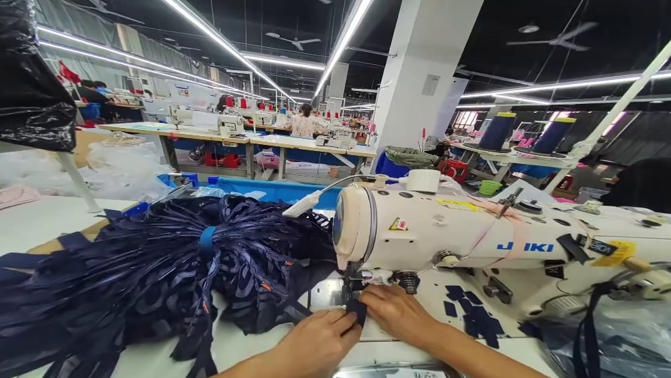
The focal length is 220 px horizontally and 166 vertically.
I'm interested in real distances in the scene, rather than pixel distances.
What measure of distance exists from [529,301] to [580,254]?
0.132 metres

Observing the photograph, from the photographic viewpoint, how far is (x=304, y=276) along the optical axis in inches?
14.51

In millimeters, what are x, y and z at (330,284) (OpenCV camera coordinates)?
(-9, 222, 368)

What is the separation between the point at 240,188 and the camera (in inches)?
33.85

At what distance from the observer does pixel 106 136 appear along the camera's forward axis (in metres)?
0.797

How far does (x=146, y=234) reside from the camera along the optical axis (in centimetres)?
31.4

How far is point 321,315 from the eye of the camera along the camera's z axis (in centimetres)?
27.1

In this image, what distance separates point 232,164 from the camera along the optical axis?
3456 millimetres

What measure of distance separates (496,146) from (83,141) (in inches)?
50.17

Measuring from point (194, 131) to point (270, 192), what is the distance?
1615 millimetres

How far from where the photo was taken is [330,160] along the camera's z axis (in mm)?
2341

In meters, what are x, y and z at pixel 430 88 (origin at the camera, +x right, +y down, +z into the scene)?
(1.051, -1.470, 2.471)

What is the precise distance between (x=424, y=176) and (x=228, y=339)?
1.246 ft

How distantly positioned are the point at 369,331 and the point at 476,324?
0.581 ft

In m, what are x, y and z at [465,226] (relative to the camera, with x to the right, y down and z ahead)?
(0.140, 0.054, 0.229)

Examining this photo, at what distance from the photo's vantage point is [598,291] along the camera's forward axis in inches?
11.28

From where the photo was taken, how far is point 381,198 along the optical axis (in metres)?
0.240
